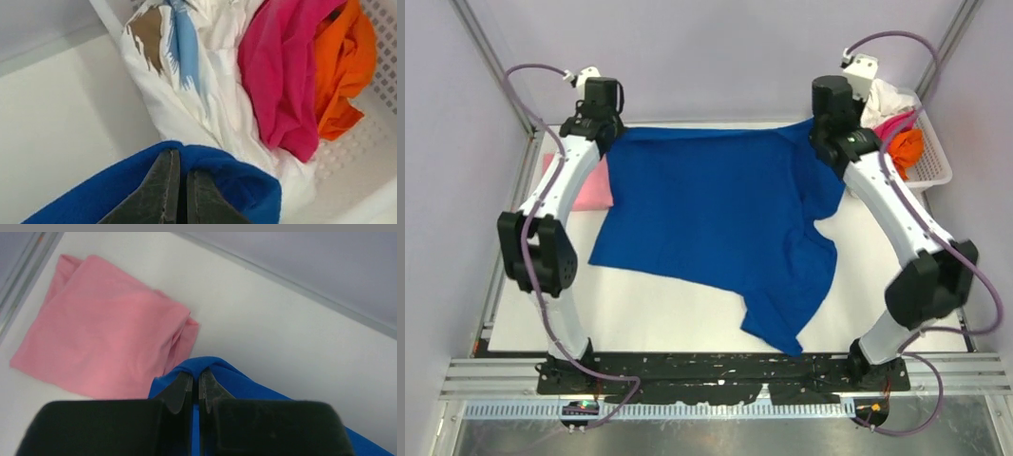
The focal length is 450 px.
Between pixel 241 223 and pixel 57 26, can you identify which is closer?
pixel 241 223

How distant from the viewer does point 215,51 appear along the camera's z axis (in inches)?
15.12

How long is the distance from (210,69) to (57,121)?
202mm

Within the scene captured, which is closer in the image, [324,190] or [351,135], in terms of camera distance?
[324,190]

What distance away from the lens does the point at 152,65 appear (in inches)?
14.55

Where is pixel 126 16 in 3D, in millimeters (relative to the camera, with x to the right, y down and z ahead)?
(-78, -103, 477)

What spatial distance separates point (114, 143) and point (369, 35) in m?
0.284

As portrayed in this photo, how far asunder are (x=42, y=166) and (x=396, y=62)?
1.256ft

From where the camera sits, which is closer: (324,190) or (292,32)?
(292,32)

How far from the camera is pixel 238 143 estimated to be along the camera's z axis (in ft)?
1.204

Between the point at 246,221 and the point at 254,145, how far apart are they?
0.281m

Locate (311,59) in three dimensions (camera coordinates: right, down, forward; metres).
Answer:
(0.096, -0.045, 0.383)

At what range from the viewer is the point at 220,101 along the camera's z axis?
370mm

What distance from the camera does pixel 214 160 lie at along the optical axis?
0.454 ft

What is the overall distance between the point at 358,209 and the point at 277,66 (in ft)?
0.441

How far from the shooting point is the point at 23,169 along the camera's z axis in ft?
1.504

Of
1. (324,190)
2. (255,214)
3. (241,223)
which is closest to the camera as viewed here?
(241,223)

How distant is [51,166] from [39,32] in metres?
0.163

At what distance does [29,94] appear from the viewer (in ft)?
1.639

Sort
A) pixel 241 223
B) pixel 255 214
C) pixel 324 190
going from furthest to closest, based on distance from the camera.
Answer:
pixel 324 190, pixel 255 214, pixel 241 223

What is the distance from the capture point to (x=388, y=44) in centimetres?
46.4

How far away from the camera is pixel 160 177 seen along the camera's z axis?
124mm

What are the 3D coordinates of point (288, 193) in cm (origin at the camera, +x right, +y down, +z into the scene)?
(7.5, 6.9, 37.2)
